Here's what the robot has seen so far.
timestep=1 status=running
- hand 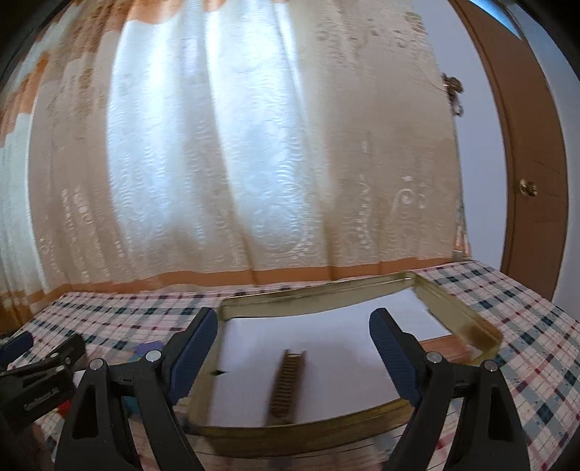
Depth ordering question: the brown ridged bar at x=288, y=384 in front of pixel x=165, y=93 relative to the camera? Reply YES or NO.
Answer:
YES
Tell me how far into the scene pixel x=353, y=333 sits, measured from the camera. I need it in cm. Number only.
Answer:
25.9
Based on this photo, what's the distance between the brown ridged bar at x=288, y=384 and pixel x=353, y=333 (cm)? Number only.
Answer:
11.8
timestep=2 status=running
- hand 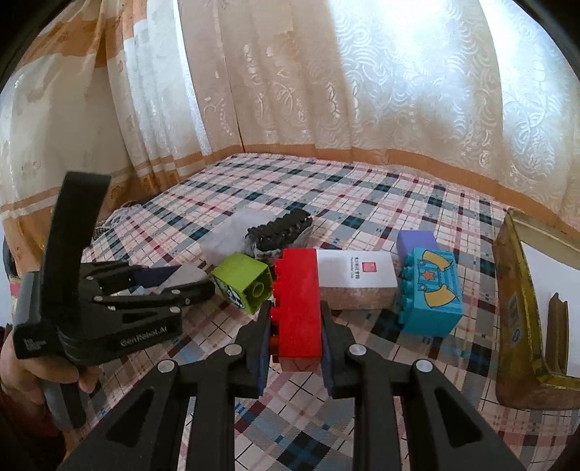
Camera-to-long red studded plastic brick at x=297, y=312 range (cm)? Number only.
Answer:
10.0
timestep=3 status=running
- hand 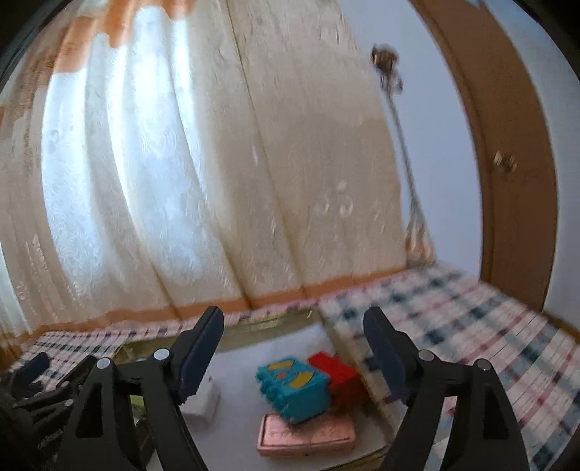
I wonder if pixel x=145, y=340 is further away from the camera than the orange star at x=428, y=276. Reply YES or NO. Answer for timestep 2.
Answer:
NO
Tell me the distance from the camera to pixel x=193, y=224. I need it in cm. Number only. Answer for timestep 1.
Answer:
39.0
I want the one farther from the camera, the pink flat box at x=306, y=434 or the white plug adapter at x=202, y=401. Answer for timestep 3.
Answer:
white plug adapter
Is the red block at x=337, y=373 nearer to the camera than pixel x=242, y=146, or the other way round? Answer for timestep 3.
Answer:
red block at x=337, y=373
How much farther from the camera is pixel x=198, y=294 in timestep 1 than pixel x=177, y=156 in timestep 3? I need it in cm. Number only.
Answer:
12.3
